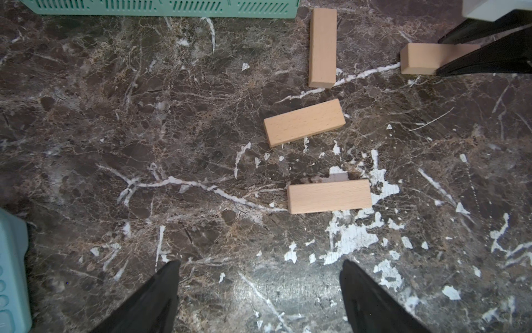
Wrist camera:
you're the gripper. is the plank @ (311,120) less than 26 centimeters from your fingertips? Yes
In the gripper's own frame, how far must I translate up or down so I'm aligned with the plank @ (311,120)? Up: 3.5 centimeters
